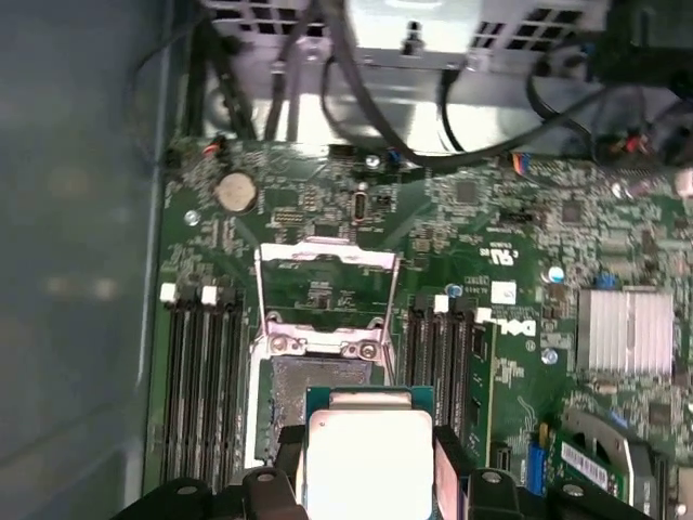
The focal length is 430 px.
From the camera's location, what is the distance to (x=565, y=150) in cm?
24.5

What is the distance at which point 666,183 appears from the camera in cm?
23.3

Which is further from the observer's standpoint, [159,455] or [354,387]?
[159,455]

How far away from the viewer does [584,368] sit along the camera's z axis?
221 mm

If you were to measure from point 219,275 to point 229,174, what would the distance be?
54 millimetres

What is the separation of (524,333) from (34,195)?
0.737ft

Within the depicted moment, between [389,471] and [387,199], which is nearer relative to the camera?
[389,471]

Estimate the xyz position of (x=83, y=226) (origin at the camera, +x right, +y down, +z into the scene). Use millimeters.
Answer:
(-101, -14, 165)

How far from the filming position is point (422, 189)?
0.232 meters

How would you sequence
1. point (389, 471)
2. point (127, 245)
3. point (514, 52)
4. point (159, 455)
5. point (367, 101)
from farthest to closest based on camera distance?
point (514, 52)
point (159, 455)
point (127, 245)
point (367, 101)
point (389, 471)

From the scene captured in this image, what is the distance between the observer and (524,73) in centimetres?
24.9

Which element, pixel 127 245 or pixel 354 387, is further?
pixel 127 245

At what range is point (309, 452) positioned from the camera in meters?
0.144

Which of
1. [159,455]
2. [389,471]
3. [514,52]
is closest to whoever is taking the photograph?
[389,471]

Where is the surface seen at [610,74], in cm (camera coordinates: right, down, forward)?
(11.3, -8.1, 18.1)

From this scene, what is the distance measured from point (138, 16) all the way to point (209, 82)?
0.056 metres

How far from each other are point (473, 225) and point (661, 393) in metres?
0.135

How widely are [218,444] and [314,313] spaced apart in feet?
0.278

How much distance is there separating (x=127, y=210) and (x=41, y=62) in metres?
0.072

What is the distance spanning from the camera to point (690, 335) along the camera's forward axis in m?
0.229

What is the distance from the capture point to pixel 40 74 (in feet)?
0.452

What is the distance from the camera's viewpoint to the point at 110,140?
18.1 cm

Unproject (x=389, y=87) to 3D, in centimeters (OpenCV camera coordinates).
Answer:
(2.6, -10.2, 24.8)
